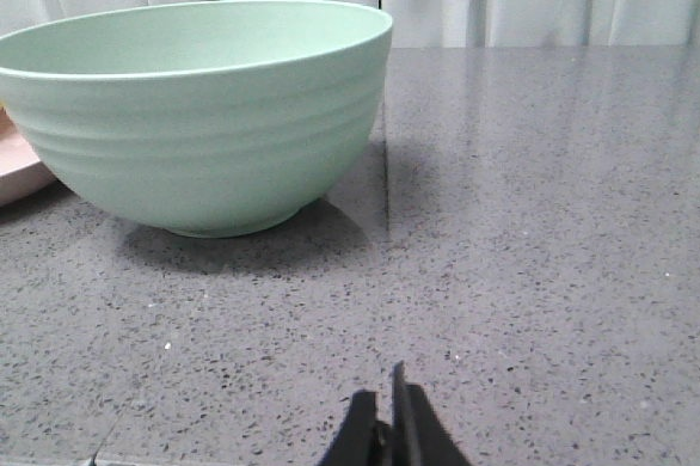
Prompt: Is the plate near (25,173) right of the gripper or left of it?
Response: left

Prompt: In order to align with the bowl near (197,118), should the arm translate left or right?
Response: left

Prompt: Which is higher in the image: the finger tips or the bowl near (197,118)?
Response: the bowl near (197,118)

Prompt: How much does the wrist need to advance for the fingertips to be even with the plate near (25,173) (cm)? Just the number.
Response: 22.5

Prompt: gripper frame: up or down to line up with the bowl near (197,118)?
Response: up

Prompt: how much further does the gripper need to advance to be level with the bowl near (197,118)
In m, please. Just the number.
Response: 0.138

